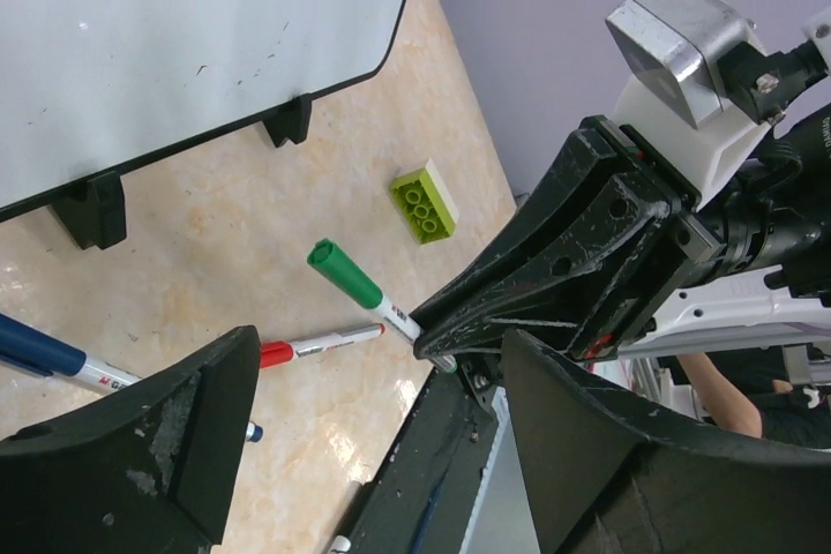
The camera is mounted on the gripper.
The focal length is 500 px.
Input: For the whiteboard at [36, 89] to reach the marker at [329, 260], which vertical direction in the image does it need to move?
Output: Down.
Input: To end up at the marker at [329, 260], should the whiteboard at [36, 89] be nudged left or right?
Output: Right.
